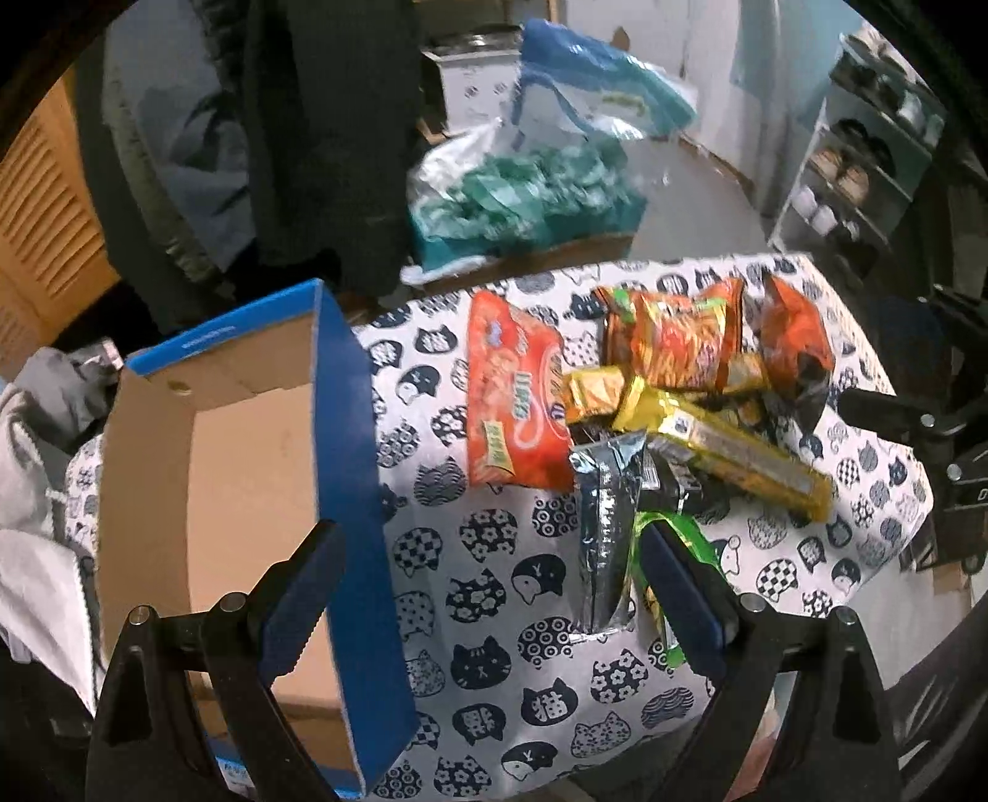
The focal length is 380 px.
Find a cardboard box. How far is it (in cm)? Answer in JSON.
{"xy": [241, 427], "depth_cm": 31.1}
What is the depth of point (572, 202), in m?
0.411
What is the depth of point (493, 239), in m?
0.420
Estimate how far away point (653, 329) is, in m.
0.254
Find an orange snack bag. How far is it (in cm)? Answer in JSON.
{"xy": [516, 416], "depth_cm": 25.5}
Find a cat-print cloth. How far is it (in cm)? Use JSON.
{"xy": [519, 706], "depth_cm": 20.0}
